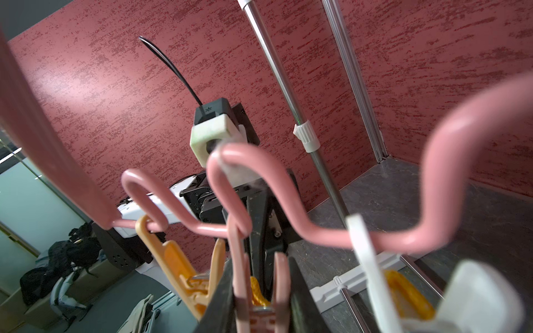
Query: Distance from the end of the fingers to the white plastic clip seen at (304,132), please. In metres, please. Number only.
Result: 0.257
